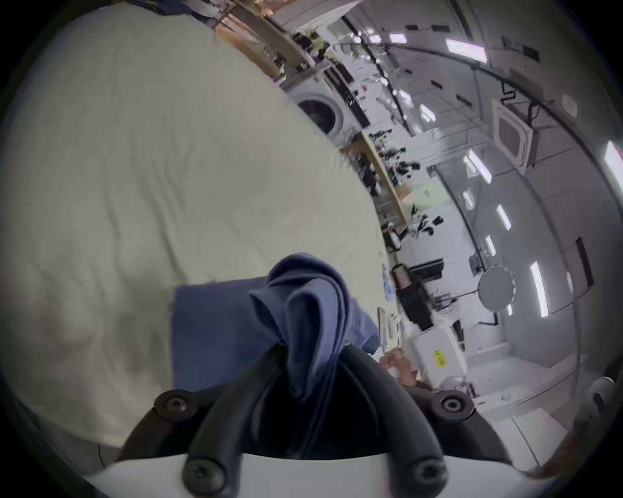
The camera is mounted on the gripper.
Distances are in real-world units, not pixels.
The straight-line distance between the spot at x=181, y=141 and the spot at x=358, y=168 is 508 cm.
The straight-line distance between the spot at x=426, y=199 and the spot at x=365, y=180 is 200 cm.
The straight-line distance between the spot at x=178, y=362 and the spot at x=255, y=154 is 38 cm.
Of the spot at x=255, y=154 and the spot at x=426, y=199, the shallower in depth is the spot at x=255, y=154.
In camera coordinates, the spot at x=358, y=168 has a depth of 462 cm.
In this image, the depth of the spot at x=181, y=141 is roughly 20 cm.
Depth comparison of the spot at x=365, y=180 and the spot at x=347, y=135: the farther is the spot at x=365, y=180.
